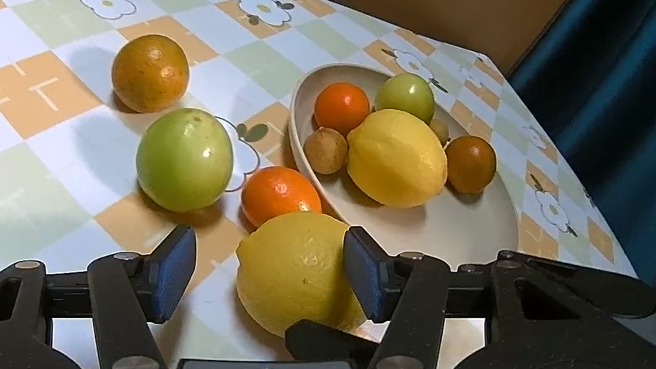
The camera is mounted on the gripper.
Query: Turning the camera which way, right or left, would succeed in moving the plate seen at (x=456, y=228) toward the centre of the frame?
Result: right
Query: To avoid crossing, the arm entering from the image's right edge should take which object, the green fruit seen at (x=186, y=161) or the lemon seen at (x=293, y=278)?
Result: the lemon
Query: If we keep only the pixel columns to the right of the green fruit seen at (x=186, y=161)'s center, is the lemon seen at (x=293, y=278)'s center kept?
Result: yes
